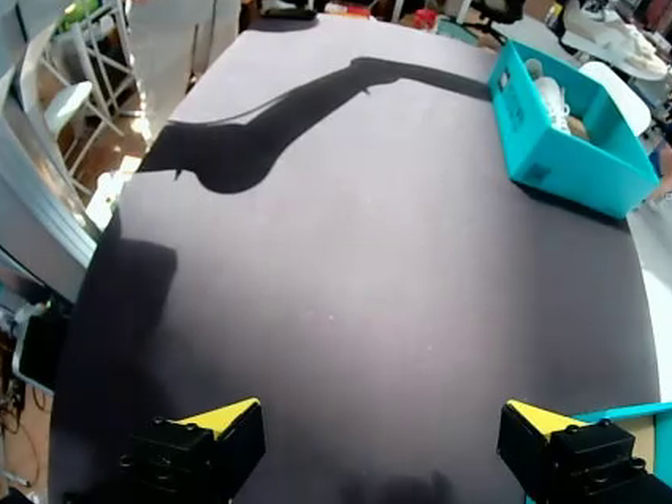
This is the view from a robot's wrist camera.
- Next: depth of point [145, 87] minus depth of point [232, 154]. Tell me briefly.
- By about 40.1 centimeters.
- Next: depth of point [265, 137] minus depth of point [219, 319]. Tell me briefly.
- By about 15.2 centimeters.
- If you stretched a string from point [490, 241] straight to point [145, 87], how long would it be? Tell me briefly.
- Somewhere around 114.8 centimeters.
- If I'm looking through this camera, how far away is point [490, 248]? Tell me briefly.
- Roughly 45.7 centimeters from the viewpoint.
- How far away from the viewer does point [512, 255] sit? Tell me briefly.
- The depth is 45.4 centimeters.
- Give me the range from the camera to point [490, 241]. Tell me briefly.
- Estimated at 46.3 centimeters.
